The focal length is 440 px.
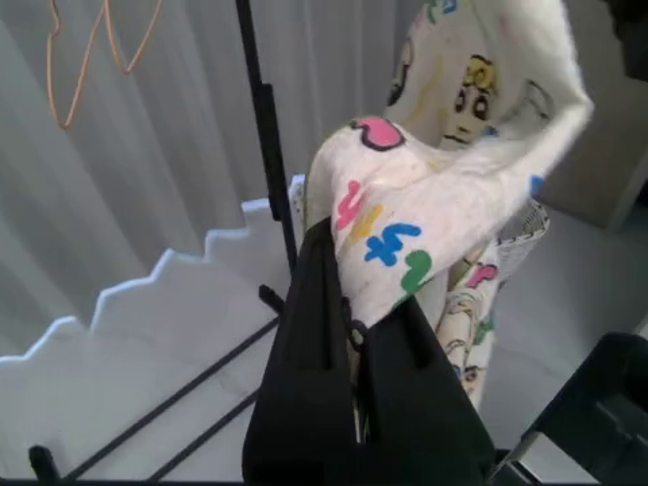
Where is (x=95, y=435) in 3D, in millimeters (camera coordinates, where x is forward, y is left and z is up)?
(1097, 595, -502)

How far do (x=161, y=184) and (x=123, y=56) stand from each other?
382mm

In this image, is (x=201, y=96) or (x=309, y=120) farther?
(x=309, y=120)

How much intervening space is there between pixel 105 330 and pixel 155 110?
27.07 inches

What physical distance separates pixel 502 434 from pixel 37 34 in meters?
1.396

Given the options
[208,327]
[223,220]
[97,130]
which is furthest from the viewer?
[223,220]

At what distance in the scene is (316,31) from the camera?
55.32 inches

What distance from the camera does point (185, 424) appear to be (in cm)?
110.5

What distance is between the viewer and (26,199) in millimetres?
1087

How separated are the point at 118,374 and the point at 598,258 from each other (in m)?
1.485

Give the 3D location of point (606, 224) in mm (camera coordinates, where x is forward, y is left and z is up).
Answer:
(1451, -916, 59)

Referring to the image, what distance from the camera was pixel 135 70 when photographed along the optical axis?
108.8cm

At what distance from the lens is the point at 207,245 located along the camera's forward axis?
5.046 feet

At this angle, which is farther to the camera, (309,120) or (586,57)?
(309,120)

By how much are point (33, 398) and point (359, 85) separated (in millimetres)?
1493

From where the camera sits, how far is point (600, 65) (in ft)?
4.171

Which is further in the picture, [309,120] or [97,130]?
[309,120]

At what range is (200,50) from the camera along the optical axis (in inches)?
45.97

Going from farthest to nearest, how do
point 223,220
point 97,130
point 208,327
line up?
point 223,220 > point 208,327 > point 97,130

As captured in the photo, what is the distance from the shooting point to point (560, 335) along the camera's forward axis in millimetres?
1199

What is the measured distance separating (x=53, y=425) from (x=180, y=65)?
3.369ft

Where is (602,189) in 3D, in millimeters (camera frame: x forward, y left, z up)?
(1412, -879, 168)

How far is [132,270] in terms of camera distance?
4.666 ft
